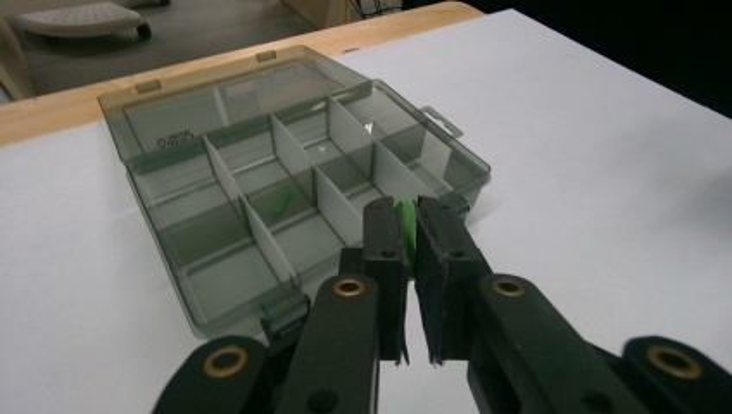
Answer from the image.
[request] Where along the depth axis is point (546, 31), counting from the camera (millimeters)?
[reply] 485
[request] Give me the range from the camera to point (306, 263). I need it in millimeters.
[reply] 238
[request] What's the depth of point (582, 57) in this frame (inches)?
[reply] 17.6
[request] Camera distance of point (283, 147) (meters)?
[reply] 0.271
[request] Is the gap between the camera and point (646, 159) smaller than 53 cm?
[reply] yes
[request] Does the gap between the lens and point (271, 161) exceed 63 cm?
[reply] no
